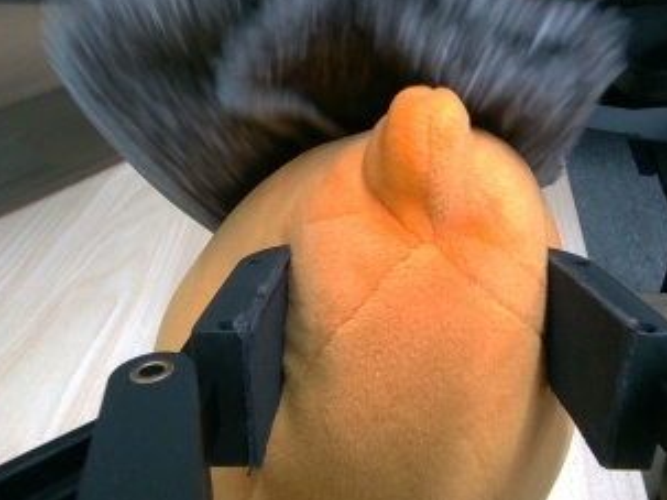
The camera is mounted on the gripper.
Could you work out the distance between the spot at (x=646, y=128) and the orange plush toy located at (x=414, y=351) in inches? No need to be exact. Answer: Approximately 61 inches
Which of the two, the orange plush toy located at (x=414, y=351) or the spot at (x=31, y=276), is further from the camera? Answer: The spot at (x=31, y=276)
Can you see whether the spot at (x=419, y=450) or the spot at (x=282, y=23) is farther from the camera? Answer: The spot at (x=282, y=23)
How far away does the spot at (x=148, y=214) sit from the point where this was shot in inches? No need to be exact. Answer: Approximately 11 inches
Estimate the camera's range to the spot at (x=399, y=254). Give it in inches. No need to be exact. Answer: Approximately 3 inches
